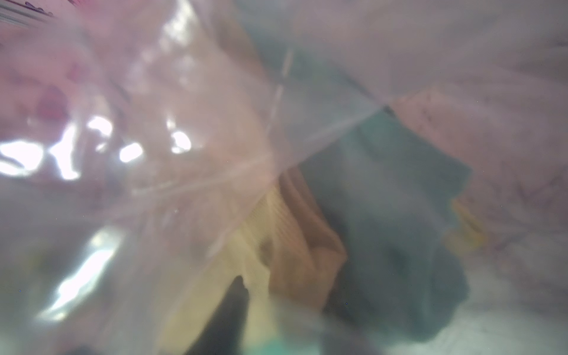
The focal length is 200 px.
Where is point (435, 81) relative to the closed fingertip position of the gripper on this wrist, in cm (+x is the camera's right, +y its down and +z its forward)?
(8.6, -9.8, 1.4)

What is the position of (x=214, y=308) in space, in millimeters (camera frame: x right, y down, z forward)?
(-44, 85, 136)

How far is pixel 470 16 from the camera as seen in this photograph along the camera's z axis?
0.100 meters

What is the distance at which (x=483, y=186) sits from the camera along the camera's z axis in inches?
3.84

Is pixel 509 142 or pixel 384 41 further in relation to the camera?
pixel 384 41

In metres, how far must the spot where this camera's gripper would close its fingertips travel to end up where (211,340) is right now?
0.041

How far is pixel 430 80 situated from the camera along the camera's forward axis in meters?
0.111

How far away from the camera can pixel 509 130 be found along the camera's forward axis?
92 mm

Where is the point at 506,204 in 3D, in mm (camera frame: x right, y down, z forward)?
(106, 13, 93)

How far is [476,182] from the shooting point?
99 millimetres

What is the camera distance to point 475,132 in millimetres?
99

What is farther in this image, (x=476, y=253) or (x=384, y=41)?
(x=384, y=41)

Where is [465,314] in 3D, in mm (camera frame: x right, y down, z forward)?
(96, 68, 102)

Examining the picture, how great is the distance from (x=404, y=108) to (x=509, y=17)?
52 mm

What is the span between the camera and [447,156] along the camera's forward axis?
0.105m

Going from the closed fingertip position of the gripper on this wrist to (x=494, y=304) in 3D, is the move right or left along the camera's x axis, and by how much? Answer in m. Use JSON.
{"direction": "right", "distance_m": 0.103}

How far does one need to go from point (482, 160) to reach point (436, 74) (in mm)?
48

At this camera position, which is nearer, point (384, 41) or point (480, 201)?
point (480, 201)

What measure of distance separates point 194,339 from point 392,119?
188 mm

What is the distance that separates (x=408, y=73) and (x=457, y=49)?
22 mm

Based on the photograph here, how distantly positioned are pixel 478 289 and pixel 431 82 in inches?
4.05

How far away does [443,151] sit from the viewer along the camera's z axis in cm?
10.7

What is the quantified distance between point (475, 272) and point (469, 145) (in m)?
0.059

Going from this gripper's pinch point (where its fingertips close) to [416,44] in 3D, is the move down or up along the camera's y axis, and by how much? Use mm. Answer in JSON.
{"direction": "up", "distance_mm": 120}

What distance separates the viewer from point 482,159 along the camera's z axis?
0.098 meters
